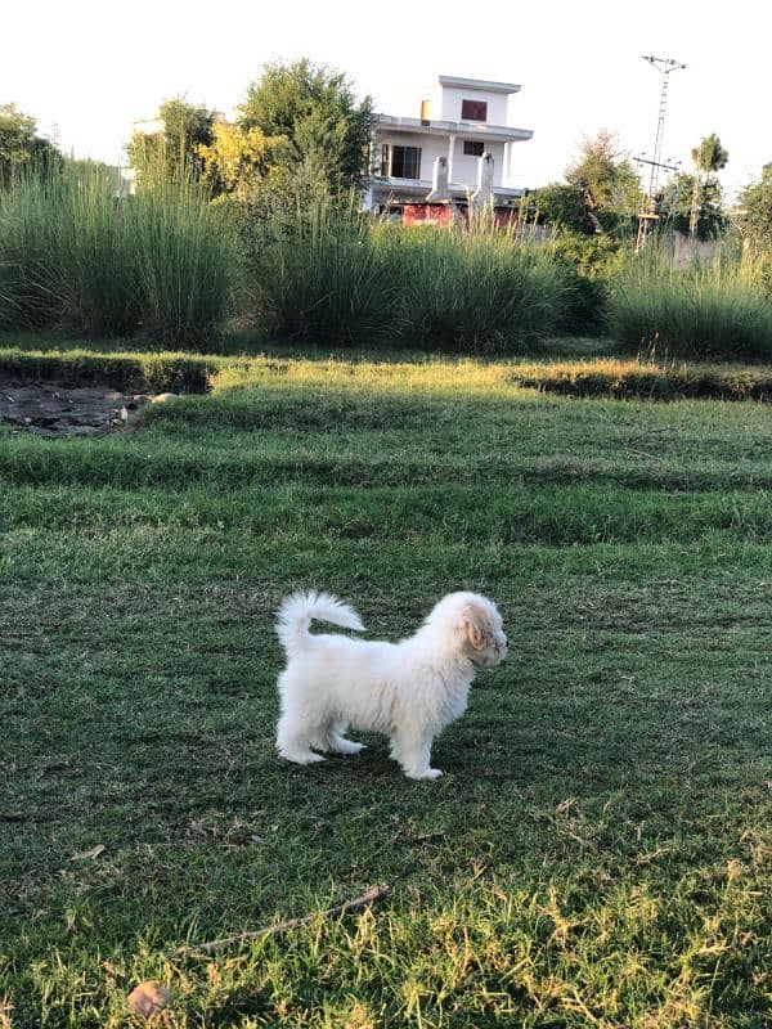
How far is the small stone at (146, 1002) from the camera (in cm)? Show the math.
Edge pixels: (126, 999), (172, 999)
Real size ≈ 10.2 cm
Apparent size = 172 − 126 = 46 px
Focal length ≈ 950 px
Distance = focal length × real size / apparent size = 950 × 10.2 / 46 = 210.7 cm
